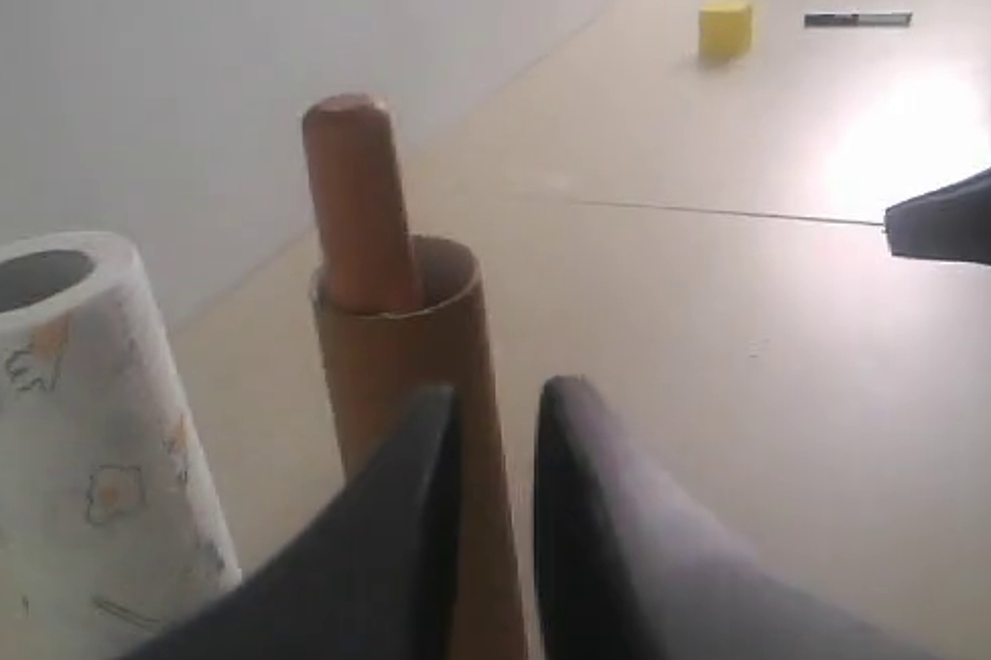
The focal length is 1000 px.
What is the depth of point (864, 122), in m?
1.087
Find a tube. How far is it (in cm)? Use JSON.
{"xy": [411, 336], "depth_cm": 26.9}
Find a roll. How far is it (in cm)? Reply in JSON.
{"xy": [65, 419], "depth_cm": 34.5}
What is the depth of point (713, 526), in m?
0.082
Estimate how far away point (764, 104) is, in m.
1.184
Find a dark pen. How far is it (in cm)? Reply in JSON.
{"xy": [857, 19], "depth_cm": 147.7}
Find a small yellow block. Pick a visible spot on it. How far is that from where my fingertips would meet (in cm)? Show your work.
Where the fingertips would meet: pixel (511, 496), depth ≈ 12.0 cm
Small yellow block: pixel (723, 27), depth ≈ 139.5 cm
Forward = object depth − fingertip depth = 139.5 − 12.0 = 127.5 cm
Right of the fingertips ≈ 31.3 cm
Down from the fingertips ≈ -31.5 cm
Total distance = √(forward² + right² + down²) = √(127.5² + 31.3² + (-31.5)²) = 135.0 cm
